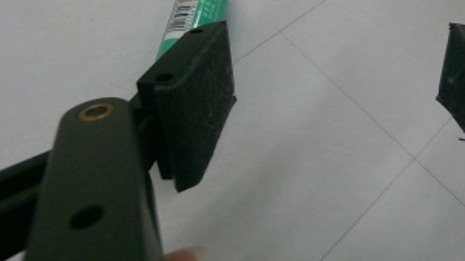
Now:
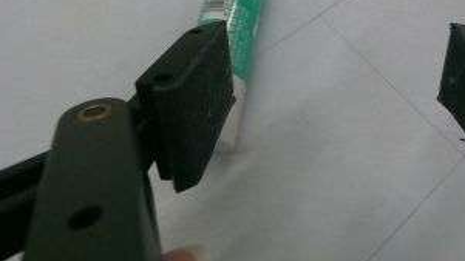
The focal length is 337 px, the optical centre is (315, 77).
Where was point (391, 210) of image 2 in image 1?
[345, 211]
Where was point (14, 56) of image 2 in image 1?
out of view
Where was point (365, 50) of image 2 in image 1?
[322, 62]
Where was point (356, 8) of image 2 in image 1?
[314, 24]
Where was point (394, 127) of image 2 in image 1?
[349, 133]
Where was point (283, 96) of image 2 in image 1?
[244, 108]
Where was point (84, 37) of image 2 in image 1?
[55, 59]
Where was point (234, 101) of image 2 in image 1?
on the gripper
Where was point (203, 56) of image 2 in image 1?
on the gripper
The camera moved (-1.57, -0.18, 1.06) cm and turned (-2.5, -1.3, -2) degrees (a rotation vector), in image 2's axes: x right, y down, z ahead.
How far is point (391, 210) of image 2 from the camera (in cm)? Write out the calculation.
In image 1: (345, 211)
Lens distortion: small
With the camera's turn undone = (345, 211) rotated by (2.5, 1.3, 2) degrees = (348, 196)
Disparity in x = 348 - 391 = -43 px
Pixels from centre = 348 - 315 = 33 px
Depth = (focal length * move right - pixels from centre * move ahead) / disparity = (337 * (-1.57) - 33 * 1.06) / (-43) = (-529.09 - 34.98) / (-43) = -564.07 / (-43) = 13.1 cm
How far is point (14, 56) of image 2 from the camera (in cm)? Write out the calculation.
In image 1: out of view, so can't triangulate
Depth by eye ~ 14.8 cm
